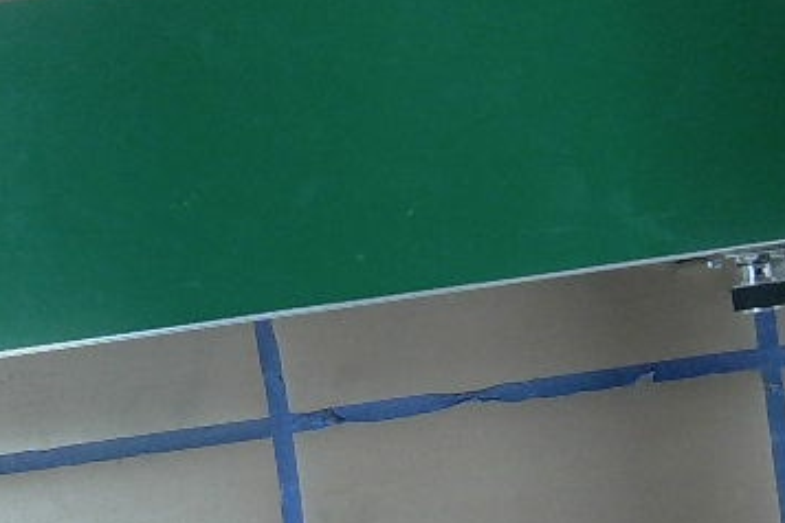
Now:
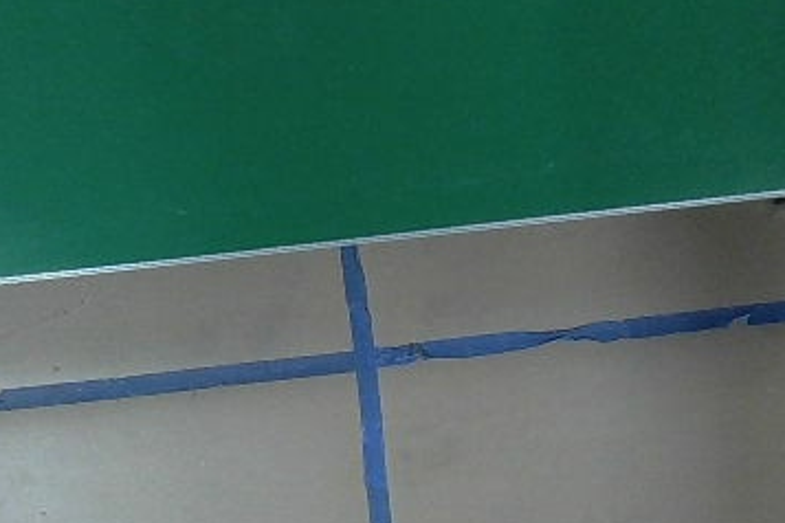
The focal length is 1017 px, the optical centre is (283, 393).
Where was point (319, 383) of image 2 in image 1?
[238, 449]
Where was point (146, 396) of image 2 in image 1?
[74, 466]
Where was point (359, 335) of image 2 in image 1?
[274, 402]
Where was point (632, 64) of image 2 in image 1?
[504, 144]
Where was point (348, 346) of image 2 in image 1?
[264, 413]
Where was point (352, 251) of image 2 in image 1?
[266, 325]
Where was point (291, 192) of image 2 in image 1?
[183, 276]
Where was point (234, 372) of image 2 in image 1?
[156, 441]
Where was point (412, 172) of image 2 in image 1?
[296, 254]
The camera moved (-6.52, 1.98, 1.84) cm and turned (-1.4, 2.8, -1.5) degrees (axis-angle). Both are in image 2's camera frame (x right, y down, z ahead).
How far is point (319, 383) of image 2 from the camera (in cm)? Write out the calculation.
In image 1: (238, 449)
Lens distortion: small
Corrected for the turn = (238, 449) rotated by (1.4, -2.8, 1.5) degrees = (187, 422)
Disparity in x = 187 − 319 = -132 px
Pixels from centre = 187 − 283 = -96 px
Depth = (focal length × move right − pixels from centre × move ahead) / disparity = (1017 × (-6.52) − (-96) × 1.84) / (-132) = (-6630.84 − (-176.64)) / (-132) = -6454.2 / (-132) = 48.9 cm
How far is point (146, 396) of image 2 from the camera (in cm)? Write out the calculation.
In image 1: (74, 466)
Lens distortion: small
Corrected for the turn = (74, 466) rotated by (1.4, -2.8, 1.5) degrees = (20, 436)
Disparity in x = 20 − 146 = -126 px
Pixels from centre = 20 − 283 = -263 px
Depth = (focal length × move right − pixels from centre × move ahead) / disparity = (1017 × (-6.52) − (-263) × 1.84) / (-126) = (-6630.84 − (-483.92)) / (-126) = -6146.92 / (-126) = 48.8 cm
